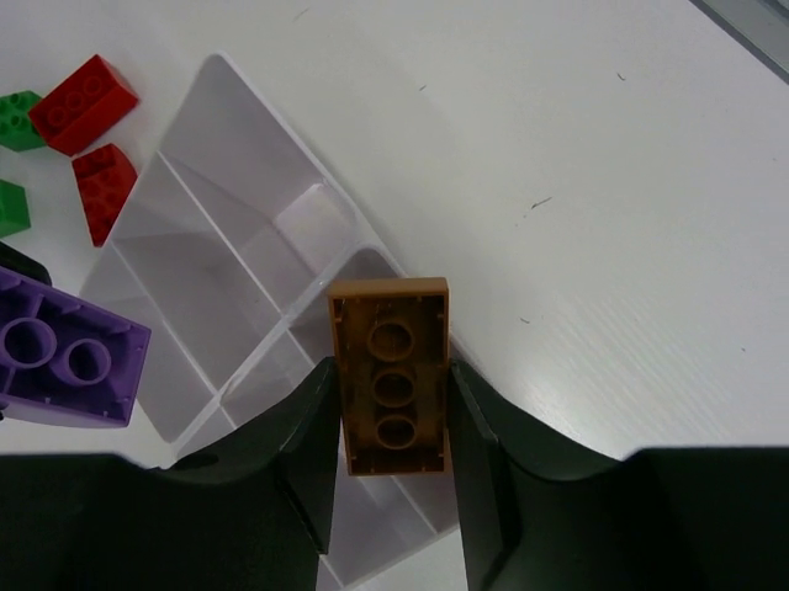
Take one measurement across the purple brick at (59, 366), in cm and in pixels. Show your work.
Actual size ≈ 3.5 cm
Endpoints: (46, 423), (76, 298)
Apparent size = √((76 − 46)² + (423 − 298)²) = 129 px
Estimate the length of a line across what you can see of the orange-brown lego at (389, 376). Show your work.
Actual size ≈ 2.9 cm
Endpoints: (340, 378), (446, 374)
Apparent size = √((446 − 340)² + (378 − 374)²) = 106 px
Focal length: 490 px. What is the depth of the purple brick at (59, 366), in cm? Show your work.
Depth = focal length × actual size / apparent size = 490 × 3.5 / 129 = 13.3 cm
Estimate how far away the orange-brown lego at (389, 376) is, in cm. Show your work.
Depth = focal length × actual size / apparent size = 490 × 2.9 / 106 = 13.4 cm
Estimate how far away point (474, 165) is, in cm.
29.6
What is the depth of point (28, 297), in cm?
12.5
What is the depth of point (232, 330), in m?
0.271
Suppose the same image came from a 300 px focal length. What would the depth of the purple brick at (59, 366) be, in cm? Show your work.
Depth = focal length × actual size / apparent size = 300 × 3.5 / 129 = 8.1 cm
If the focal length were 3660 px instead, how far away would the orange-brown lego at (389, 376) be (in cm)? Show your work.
Depth = focal length × actual size / apparent size = 3660 × 2.9 / 106 = 100.1 cm
